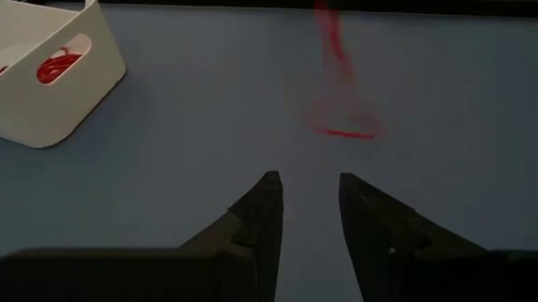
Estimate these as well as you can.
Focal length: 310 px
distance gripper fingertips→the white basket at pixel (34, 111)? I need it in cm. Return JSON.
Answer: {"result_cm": 25.2}
